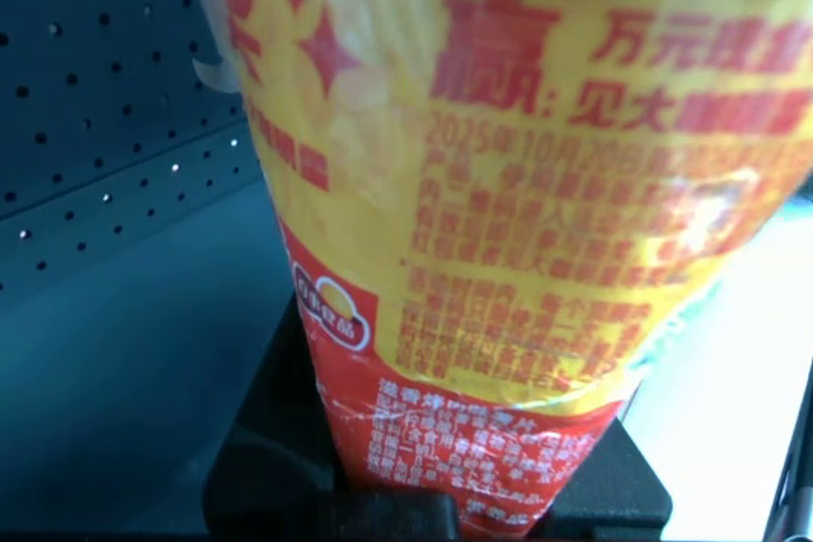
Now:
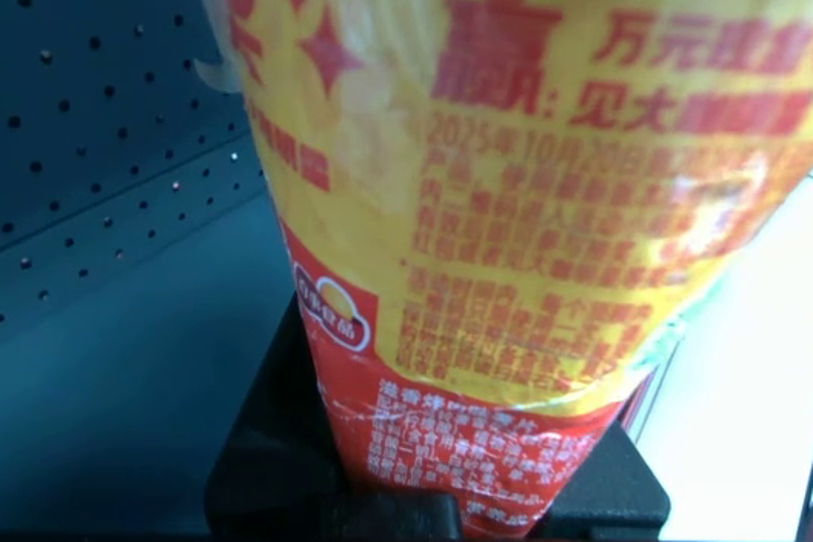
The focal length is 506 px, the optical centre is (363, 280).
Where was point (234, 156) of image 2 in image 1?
[234, 142]
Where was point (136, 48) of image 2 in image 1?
[144, 27]
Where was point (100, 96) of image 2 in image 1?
[107, 71]
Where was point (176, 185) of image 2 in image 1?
[176, 167]
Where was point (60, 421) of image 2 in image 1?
[53, 393]
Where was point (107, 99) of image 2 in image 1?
[113, 75]
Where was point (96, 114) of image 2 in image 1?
[102, 90]
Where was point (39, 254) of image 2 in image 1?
[39, 225]
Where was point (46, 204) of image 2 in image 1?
[50, 175]
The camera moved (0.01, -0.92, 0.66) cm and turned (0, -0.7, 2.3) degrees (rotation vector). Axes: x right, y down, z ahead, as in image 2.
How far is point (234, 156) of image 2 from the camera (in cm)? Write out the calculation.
Match in image 1: (234, 142)
Lens distortion: small
Corrected for the turn = (234, 142) rotated by (0, 0.7, -2.3) degrees = (235, 148)
Disparity in y = 148 − 156 = -8 px, too small to triangulate
Depth by eye ≈ 36.4 cm
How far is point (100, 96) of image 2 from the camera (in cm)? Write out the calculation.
Match in image 1: (107, 71)
Lens distortion: small
Corrected for the turn = (107, 71) rotated by (0, 0.7, -2.3) degrees = (107, 83)
Disparity in y = 83 − 96 = -13 px
Pixels from centre = 83 − 280 = -197 px
Depth = (focal length × move down − pixels from centre × move ahead) / disparity = (506 × (-0.92) − (-197) × 0.66) / (-13) = (-465.52 − (-130.02)) / (-13) = -335.5 / (-13) = 25.8 cm
